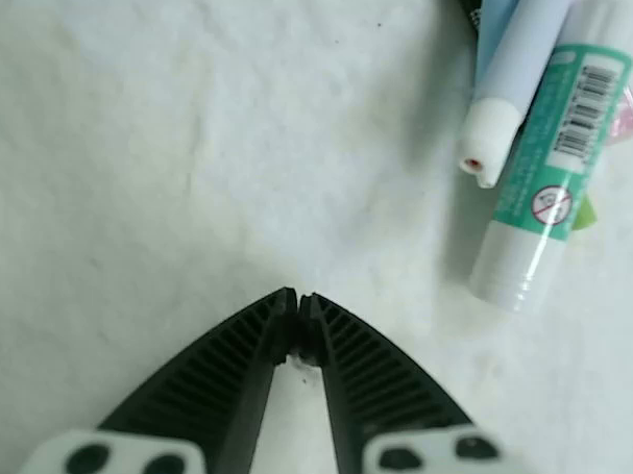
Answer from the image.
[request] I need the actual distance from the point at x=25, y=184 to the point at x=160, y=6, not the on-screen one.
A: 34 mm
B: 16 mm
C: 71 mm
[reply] C: 71 mm
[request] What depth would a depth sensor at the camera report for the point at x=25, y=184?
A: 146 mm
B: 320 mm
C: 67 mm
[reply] A: 146 mm
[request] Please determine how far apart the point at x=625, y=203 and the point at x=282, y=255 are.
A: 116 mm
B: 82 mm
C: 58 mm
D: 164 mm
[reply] A: 116 mm
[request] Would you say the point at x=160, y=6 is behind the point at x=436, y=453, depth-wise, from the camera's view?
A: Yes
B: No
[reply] A: Yes
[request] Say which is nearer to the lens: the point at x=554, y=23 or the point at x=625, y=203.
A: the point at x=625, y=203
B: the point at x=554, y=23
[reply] B: the point at x=554, y=23
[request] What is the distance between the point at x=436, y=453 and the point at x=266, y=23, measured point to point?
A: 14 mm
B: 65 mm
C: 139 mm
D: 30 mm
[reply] C: 139 mm
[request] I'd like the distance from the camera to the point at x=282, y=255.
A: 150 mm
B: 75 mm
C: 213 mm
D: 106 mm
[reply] A: 150 mm
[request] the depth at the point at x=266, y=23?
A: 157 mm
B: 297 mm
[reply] A: 157 mm
